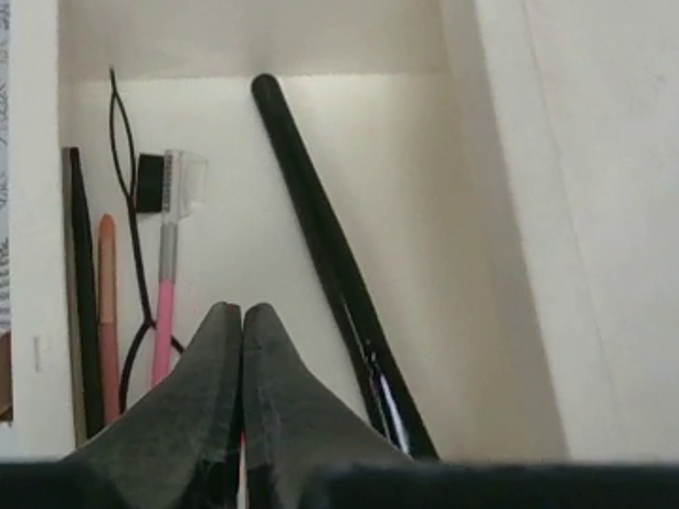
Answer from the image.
depth of point (198, 80): 30.3cm
point (504, 315) to point (97, 215) dist: 14.0cm
point (610, 304) camera depth: 23.0cm
farther of point (555, 206) and point (97, 215): point (97, 215)
